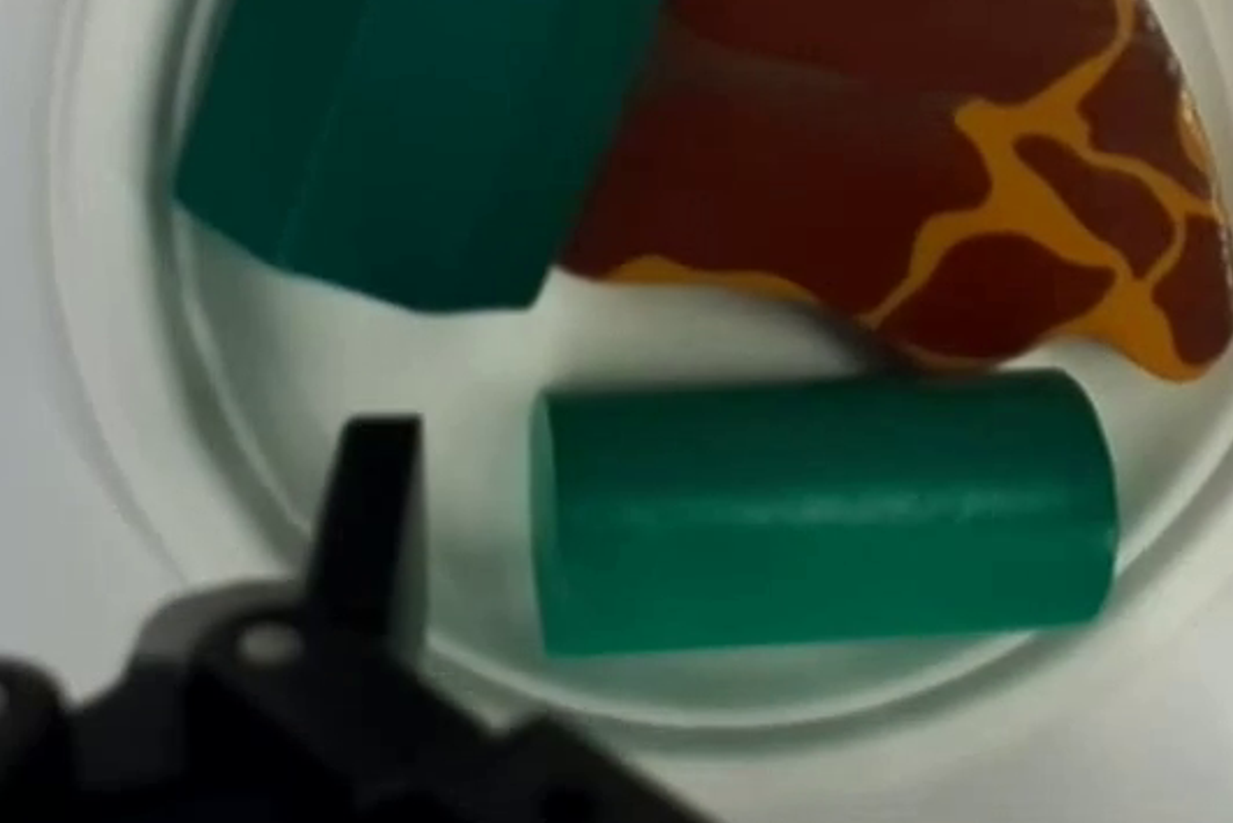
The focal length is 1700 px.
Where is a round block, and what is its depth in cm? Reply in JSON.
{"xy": [826, 513], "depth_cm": 18.8}
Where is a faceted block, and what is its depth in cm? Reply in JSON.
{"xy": [432, 61], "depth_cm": 15.8}
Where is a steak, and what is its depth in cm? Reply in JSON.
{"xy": [898, 3], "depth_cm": 18.7}
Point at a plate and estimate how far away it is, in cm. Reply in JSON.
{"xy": [114, 75], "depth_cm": 17.9}
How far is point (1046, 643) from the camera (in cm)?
21.5
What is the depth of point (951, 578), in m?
0.192
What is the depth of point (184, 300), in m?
0.187
